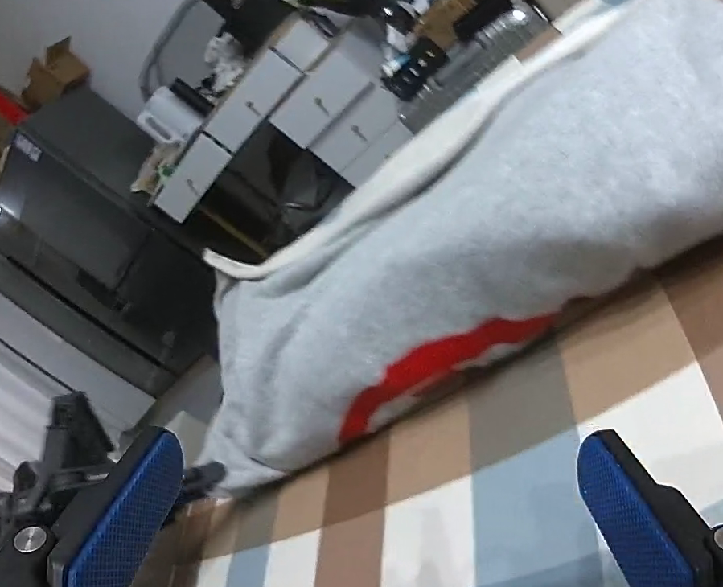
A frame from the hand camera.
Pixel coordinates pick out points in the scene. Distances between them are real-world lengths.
distance the spot at pixel (565, 403) to the spot at pixel (675, 370) ... 0.06 m
Distance (the spot at pixel (214, 141), the spot at pixel (131, 547)) ... 1.66 m
distance camera to the spot at pixel (214, 141) ... 1.58 m
lens-to-spot at pixel (508, 530) distance ... 0.21 m
